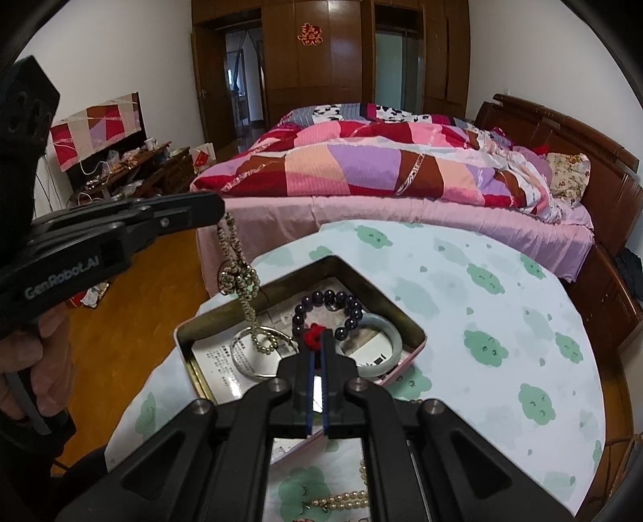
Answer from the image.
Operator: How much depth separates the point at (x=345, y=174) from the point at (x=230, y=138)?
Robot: 262.4 cm
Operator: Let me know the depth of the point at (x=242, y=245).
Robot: 85.3 cm
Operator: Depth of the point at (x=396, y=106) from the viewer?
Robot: 298.5 cm
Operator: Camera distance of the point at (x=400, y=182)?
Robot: 75.2 cm
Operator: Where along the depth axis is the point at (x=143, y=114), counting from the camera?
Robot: 148.4 cm
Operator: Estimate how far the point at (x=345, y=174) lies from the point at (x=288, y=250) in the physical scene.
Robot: 51.8 cm
